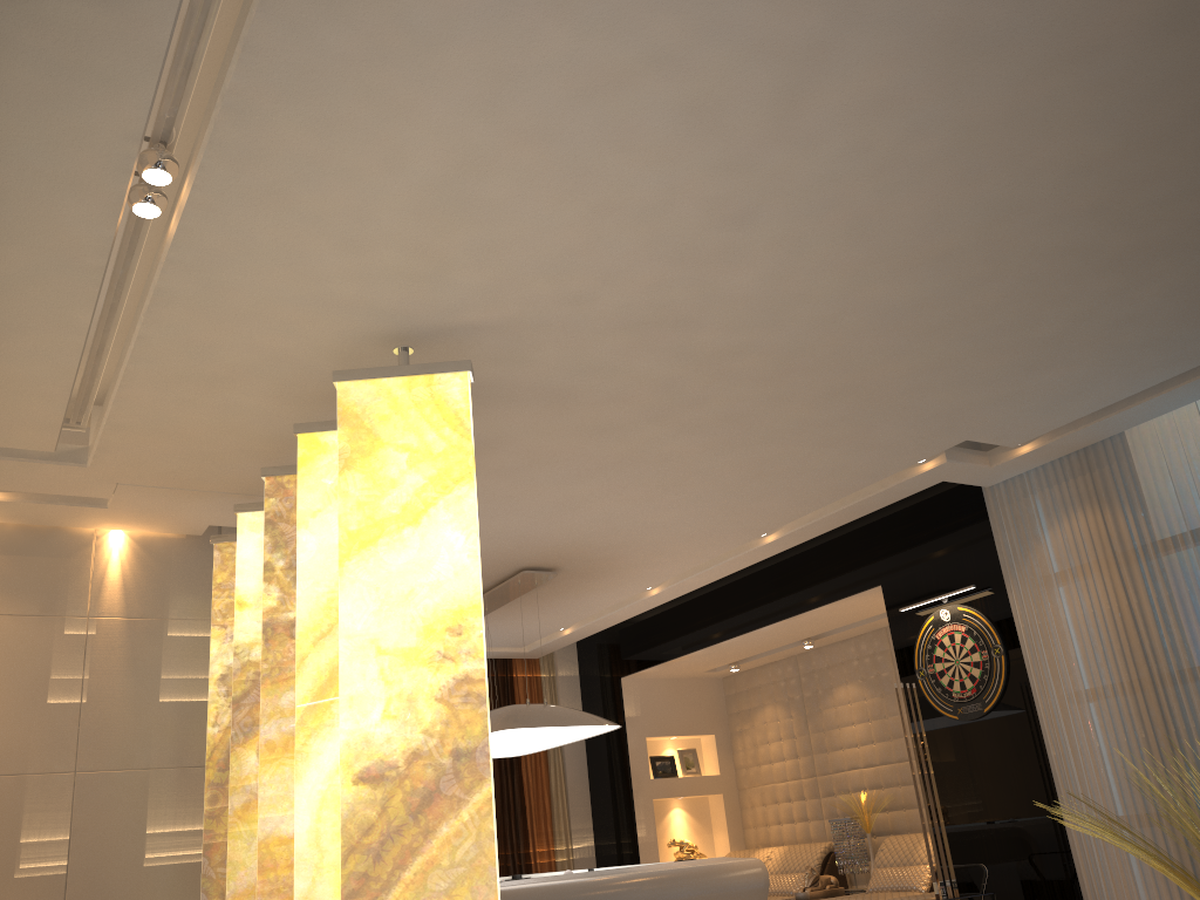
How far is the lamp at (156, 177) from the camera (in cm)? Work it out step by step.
Endpoints: (163, 143), (140, 218)
Physical size ≈ 21.4 cm
Size in the image = √((163 - 140)² + (218 - 143)²) = 78 px
Focal length ≈ 1040 px
Distance from the camera = focal length · physical size / size in the image = 1040 · 21.4 / 78 = 285.3 cm
